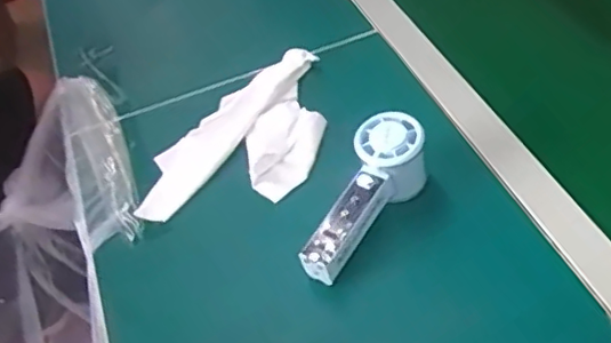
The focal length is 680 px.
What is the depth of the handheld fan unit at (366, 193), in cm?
56.8
